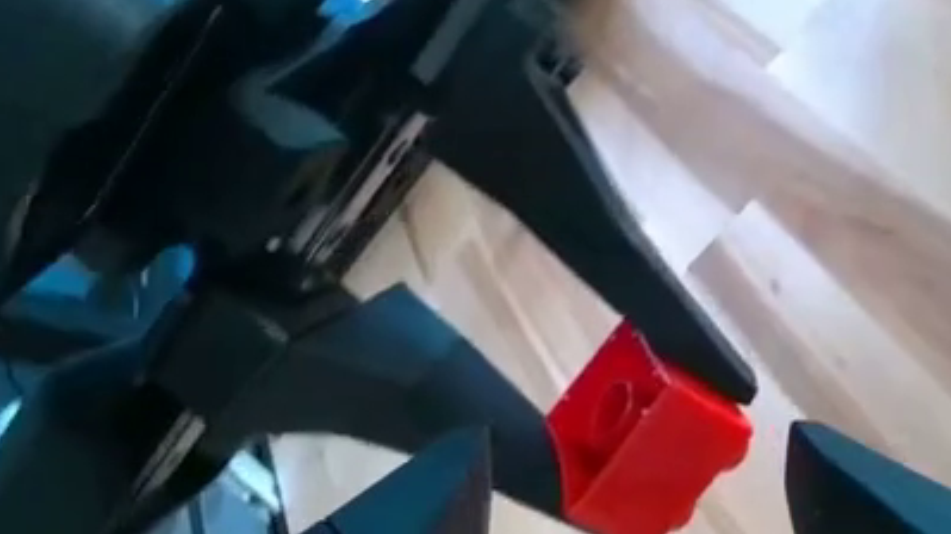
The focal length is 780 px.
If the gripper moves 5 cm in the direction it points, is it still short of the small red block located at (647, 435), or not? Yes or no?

No

